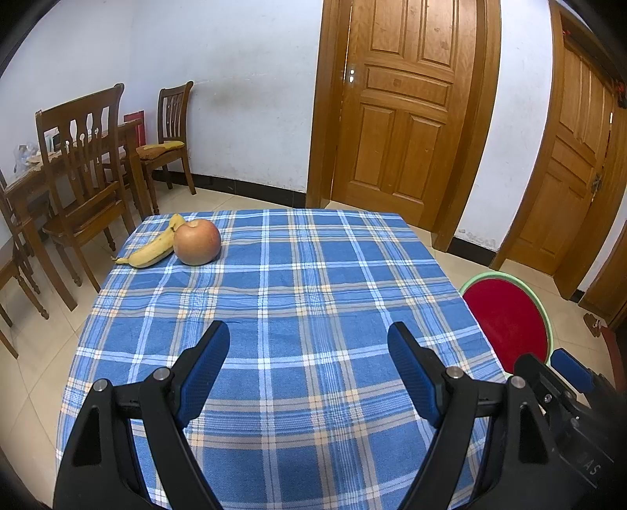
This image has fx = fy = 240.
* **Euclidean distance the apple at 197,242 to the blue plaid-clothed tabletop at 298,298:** 15.5 cm.
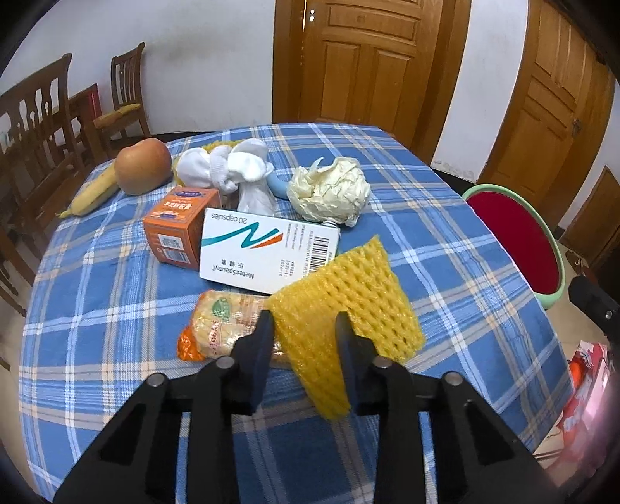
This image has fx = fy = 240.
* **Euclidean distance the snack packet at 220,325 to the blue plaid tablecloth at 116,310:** 10.2 cm.
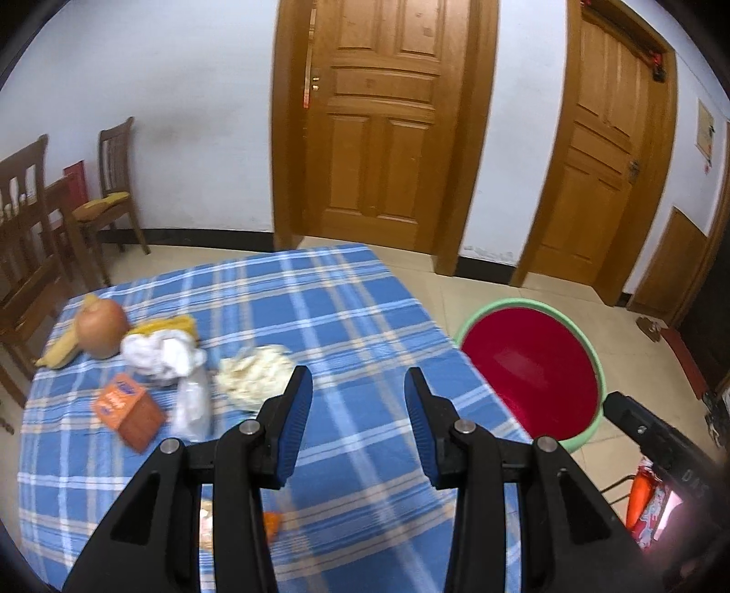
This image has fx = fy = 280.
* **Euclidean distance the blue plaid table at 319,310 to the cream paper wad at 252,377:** 14.6 cm.
